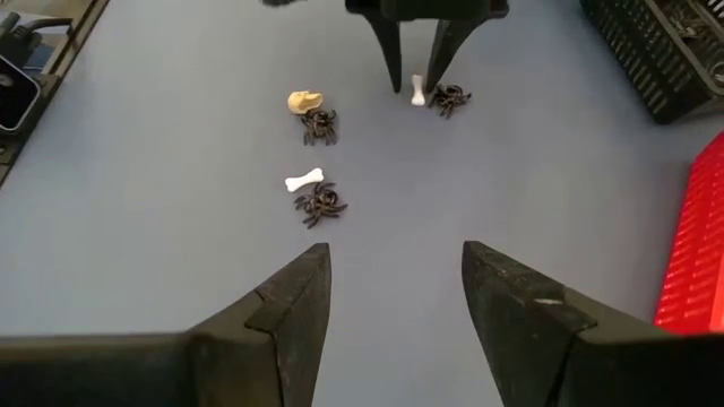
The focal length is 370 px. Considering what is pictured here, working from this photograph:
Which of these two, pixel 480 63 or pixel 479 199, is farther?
pixel 480 63

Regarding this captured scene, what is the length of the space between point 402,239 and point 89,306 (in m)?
0.19

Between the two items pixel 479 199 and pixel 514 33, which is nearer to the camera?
pixel 479 199

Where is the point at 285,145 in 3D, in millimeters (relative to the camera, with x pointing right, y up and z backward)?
(-53, 40, -258)

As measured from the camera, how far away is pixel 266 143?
260mm

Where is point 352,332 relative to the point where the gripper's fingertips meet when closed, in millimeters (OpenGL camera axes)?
(-15, -55, -97)

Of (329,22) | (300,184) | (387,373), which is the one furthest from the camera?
(329,22)

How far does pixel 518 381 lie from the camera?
7.7 centimetres

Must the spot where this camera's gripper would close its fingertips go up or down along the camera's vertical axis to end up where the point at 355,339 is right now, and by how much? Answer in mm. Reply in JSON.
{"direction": "down", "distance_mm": 58}

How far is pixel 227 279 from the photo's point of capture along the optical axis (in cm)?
22.2

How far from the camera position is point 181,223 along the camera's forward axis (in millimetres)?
238

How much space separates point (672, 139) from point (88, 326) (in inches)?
15.33

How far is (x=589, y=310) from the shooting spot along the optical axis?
0.216ft

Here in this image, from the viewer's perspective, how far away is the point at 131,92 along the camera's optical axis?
28.4cm

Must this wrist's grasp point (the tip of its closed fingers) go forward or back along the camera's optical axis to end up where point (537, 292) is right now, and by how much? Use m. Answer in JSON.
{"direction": "back", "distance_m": 0.036}

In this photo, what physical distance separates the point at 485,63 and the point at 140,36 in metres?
0.28

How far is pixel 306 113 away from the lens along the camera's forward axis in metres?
0.27

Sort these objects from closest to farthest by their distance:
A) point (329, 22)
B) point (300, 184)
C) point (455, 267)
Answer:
point (455, 267) < point (300, 184) < point (329, 22)

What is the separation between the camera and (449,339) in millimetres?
203

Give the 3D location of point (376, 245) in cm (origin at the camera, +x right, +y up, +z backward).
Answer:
(0.9, -2.7, -22.7)

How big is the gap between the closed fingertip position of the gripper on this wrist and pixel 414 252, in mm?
117

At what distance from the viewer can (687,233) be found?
0.672 ft

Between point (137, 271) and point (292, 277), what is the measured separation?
19.3 cm

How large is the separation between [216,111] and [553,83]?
250 millimetres

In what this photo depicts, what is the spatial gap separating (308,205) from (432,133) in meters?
0.10

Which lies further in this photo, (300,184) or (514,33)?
(514,33)

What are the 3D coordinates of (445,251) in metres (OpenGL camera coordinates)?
(0.051, -0.030, -0.223)
